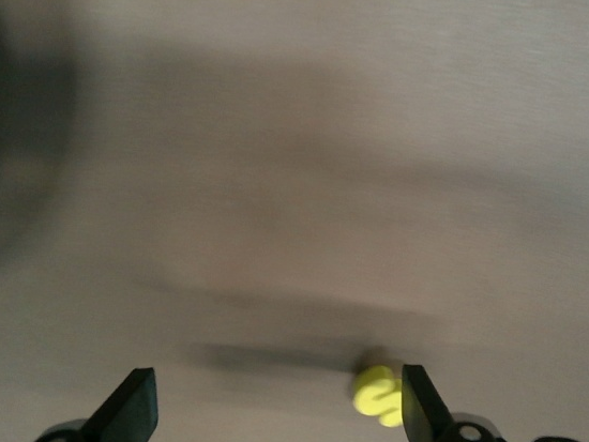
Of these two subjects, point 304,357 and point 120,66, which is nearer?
point 120,66

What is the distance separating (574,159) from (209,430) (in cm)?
17.7

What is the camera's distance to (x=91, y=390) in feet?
0.572

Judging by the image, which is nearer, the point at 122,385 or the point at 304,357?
the point at 122,385

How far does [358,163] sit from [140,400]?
0.107 metres

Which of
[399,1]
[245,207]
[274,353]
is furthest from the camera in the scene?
[274,353]

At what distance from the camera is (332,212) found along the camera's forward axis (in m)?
0.144

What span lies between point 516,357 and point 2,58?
0.687 ft

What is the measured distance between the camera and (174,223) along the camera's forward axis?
0.482ft

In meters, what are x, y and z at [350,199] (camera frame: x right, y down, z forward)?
(0.019, -0.007, 0.142)

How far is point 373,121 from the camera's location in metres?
0.132

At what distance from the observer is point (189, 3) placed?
0.122m

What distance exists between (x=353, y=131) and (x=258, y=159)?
1.29 inches

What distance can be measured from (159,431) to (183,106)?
0.456ft

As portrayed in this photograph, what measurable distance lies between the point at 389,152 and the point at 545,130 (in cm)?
5.1

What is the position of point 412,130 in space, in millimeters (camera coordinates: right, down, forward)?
(38, -29, 133)

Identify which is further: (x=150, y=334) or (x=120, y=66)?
(x=150, y=334)

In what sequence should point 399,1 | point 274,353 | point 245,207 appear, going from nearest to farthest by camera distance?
point 399,1
point 245,207
point 274,353

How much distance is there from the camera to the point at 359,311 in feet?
0.516

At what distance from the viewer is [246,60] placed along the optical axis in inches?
5.01

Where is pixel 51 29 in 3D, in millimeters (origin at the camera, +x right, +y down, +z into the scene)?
(-73, -58, 125)

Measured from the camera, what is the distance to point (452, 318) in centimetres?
15.7

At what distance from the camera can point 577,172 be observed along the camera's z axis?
136 millimetres
